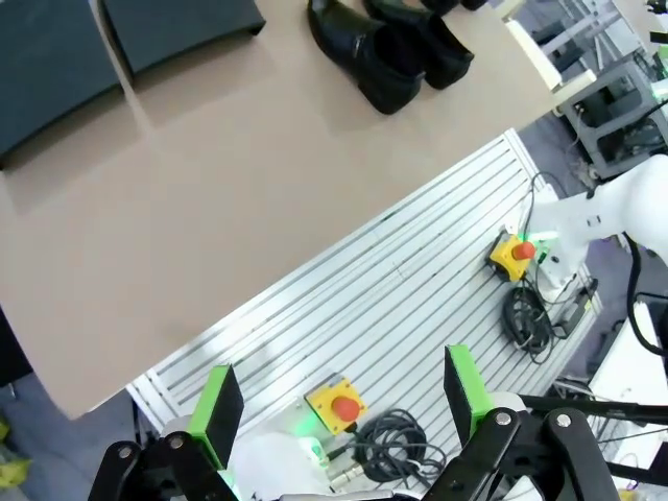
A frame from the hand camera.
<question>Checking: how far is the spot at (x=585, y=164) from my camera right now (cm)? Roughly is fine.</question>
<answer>I'd estimate 218 centimetres.</answer>
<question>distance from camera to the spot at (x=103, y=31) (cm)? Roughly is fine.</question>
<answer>44 centimetres, roughly.</answer>
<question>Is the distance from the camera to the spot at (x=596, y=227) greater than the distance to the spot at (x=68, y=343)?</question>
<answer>yes</answer>
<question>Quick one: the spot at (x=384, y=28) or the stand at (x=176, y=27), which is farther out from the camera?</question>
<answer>The spot at (x=384, y=28).</answer>
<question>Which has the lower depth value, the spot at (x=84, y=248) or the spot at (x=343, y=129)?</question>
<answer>The spot at (x=84, y=248) is nearer.</answer>
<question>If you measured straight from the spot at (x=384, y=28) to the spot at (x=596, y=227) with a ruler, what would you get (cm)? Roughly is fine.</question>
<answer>Straight line: 58 centimetres.</answer>
